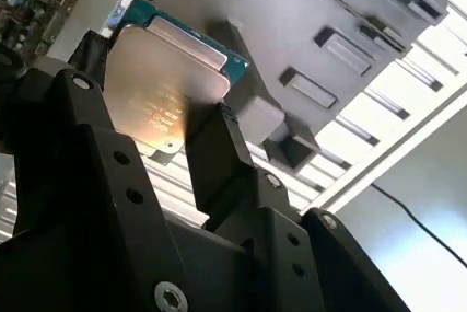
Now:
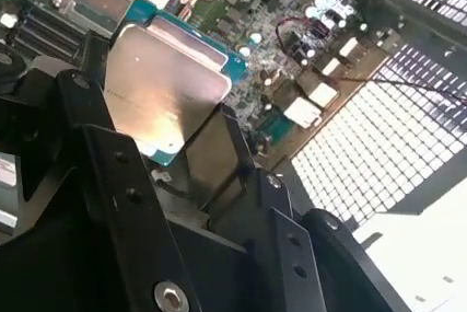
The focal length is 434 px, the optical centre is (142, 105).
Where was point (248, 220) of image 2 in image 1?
on the gripper
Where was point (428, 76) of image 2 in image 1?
hidden
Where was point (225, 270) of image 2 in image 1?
on the gripper
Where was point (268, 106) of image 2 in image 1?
hidden
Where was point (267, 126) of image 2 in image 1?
hidden
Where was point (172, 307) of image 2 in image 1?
on the gripper
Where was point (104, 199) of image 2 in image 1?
on the gripper
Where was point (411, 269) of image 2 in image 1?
hidden
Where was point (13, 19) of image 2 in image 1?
out of view
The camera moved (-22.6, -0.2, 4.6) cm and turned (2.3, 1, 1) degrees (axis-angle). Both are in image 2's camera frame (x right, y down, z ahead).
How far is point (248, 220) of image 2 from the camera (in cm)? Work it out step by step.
Match in image 1: it moves with the camera, so can't triangulate
Depth by eye ≈ 10.1 cm
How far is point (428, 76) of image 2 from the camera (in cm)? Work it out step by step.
Match in image 1: hidden, so can't triangulate
Depth by eye ≈ 25.1 cm
